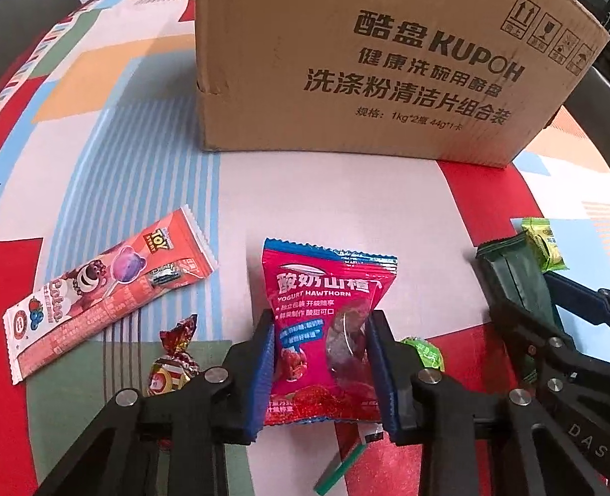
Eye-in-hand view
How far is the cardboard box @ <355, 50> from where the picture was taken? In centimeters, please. 11.5 cm
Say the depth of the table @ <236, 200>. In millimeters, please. 156 mm
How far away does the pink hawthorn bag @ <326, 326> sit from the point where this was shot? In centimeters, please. 11.1 cm
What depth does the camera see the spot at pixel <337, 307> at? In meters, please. 0.115 m
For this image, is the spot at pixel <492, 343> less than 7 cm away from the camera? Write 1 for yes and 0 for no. 0
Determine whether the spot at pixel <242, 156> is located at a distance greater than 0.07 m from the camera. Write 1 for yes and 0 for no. 1
